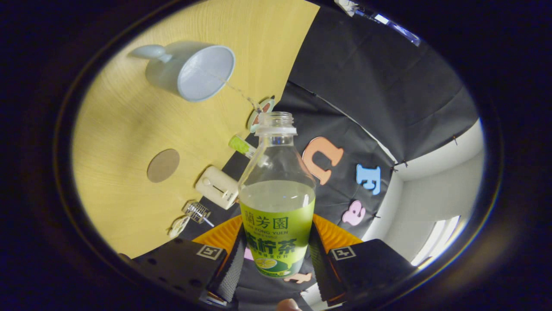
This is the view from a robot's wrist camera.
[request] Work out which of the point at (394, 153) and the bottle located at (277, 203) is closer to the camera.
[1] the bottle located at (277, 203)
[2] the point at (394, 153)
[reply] 1
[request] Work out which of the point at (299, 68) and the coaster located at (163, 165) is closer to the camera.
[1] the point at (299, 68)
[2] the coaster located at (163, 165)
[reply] 2
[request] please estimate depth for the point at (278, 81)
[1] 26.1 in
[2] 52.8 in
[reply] 1
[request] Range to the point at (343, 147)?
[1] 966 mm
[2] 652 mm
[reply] 1
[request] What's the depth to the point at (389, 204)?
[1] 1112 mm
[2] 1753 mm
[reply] 1
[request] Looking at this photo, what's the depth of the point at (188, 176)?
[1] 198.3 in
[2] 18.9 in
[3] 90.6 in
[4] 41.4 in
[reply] 2
